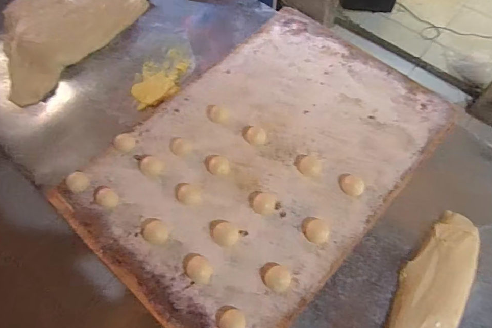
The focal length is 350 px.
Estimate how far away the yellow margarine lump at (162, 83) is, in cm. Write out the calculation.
Opposite edges: (131, 95), (193, 62)
Physical size ≈ 15.0 cm
Size in the image = √((193 - 131)² + (95 - 62)²) = 70 px
Depth = focal length · physical size / size in the image = 350 · 15.0 / 70 = 75.0 cm
